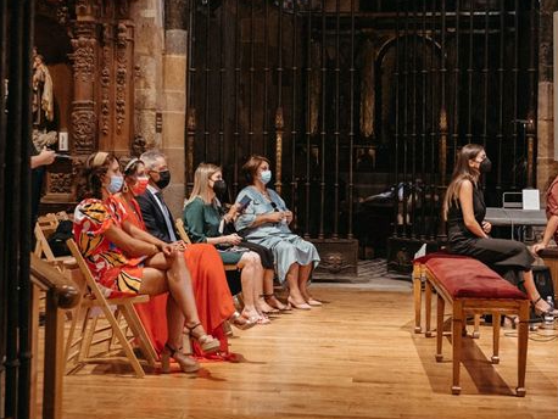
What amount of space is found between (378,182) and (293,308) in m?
5.38

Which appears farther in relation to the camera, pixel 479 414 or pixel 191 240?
pixel 191 240

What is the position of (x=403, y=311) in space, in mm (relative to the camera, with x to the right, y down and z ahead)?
(1038, 846, 7985)

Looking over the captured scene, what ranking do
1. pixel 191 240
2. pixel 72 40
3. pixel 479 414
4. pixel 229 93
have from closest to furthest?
1. pixel 479 414
2. pixel 191 240
3. pixel 72 40
4. pixel 229 93

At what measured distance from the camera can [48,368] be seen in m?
3.11

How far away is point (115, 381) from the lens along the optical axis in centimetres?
524

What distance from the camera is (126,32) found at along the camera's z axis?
974cm

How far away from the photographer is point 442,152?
9648 mm

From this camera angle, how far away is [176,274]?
550 cm

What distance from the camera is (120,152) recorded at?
384 inches

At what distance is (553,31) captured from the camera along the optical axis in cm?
882

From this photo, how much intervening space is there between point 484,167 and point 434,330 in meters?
1.27

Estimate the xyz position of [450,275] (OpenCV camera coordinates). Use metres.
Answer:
(0.95, 0.37, 5.34)

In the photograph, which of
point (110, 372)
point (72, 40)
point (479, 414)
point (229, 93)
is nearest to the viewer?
point (479, 414)

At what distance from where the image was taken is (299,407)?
4682 millimetres

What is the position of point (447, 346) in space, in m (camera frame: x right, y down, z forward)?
(1.14, 0.92, 6.47)

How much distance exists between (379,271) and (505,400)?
609 cm

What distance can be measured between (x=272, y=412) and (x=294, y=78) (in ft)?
18.4

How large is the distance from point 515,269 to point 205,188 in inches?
94.6

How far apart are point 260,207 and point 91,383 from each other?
9.72 ft

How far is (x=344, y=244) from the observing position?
32.3 feet

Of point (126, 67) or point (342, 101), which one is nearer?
point (126, 67)
